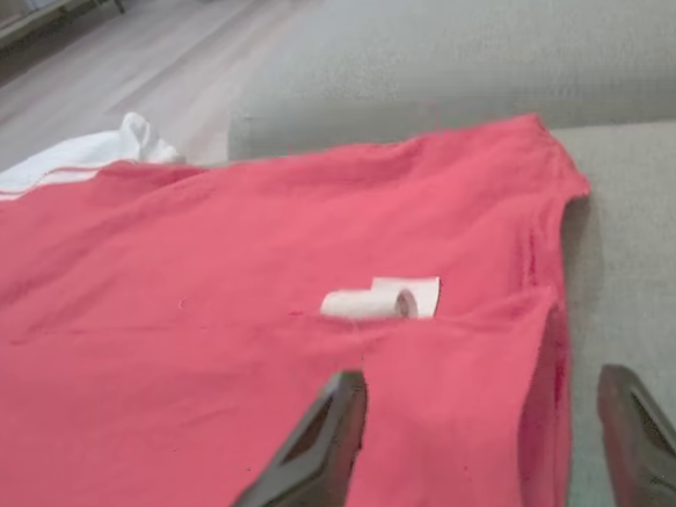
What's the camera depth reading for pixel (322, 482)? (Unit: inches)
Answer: 3.2
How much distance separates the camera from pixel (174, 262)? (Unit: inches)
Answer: 10.6
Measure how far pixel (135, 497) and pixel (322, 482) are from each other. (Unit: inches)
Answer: 4.1
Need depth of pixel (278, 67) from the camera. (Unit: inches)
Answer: 23.4
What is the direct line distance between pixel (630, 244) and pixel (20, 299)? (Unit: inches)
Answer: 10.2
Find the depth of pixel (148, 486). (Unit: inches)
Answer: 6.6
